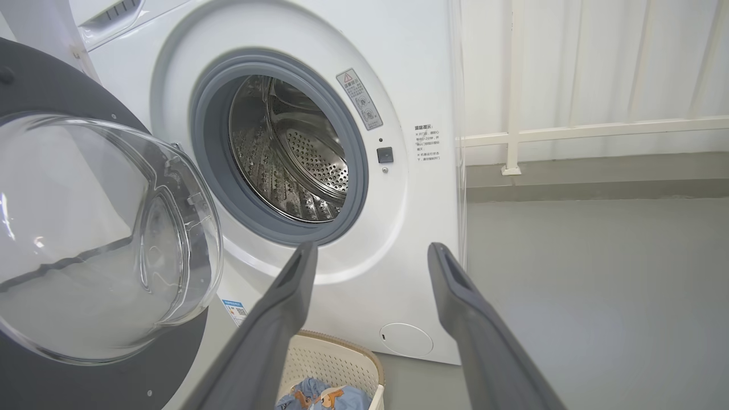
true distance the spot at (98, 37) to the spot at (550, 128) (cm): 125.7
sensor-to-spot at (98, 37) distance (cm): 42.8
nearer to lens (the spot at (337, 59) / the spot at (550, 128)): spot at (337, 59)
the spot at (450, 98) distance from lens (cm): 31.6
